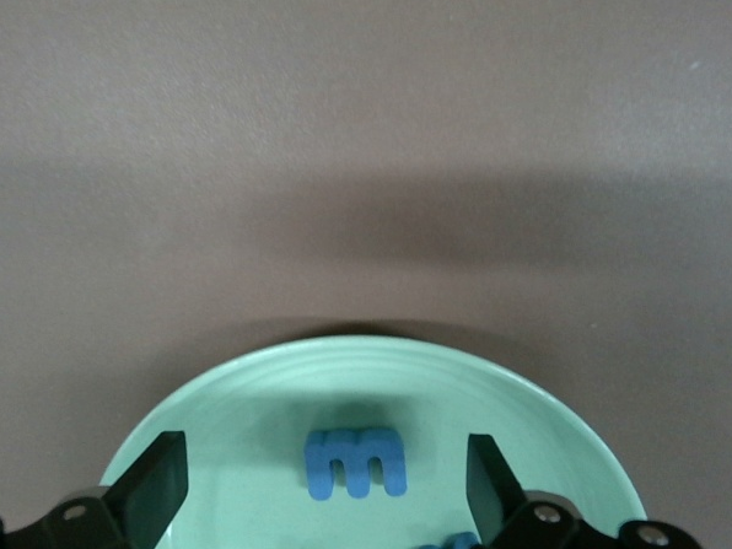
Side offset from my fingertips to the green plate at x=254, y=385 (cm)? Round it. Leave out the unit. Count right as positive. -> -3
